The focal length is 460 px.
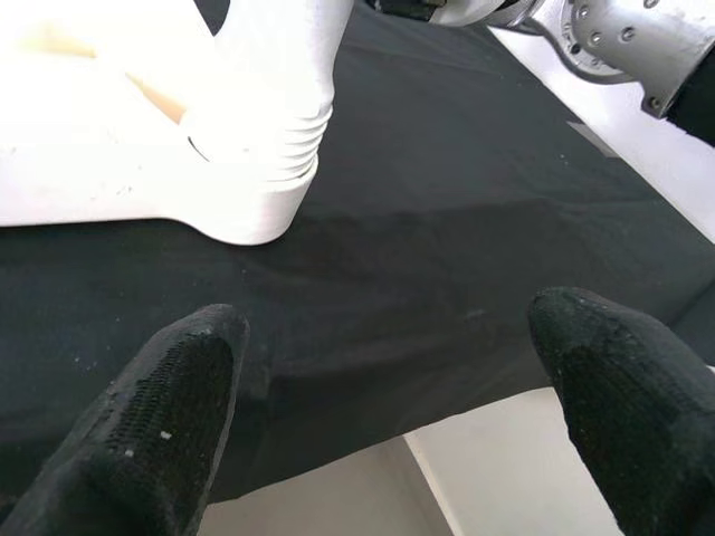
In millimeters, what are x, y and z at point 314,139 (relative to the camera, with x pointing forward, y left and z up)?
(186, 18, 52)

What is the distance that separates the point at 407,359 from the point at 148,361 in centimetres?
17.7

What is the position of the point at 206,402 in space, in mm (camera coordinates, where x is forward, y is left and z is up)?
(75, 25, -23)

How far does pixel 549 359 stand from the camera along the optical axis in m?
0.09

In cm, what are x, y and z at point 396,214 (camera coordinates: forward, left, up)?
(29.0, -2.4, 3.2)

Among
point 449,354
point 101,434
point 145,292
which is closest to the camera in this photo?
point 101,434

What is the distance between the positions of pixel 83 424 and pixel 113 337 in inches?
4.91

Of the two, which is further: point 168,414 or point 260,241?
point 260,241

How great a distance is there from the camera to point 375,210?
28.5cm

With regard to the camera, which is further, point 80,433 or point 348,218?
point 348,218

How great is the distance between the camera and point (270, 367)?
0.636ft

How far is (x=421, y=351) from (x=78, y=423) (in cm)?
19.3

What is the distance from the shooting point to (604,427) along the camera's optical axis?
0.237 feet

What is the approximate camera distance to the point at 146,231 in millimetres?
209

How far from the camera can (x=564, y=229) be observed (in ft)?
1.21

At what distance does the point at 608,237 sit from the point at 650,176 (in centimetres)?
19.2

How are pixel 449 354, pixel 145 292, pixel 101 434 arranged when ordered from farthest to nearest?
pixel 449 354 > pixel 145 292 > pixel 101 434

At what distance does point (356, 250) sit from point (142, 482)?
0.20 meters

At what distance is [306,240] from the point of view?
24.5cm

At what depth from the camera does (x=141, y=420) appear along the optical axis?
0.204 feet

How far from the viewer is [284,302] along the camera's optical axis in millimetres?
215

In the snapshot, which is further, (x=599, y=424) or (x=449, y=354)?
(x=449, y=354)
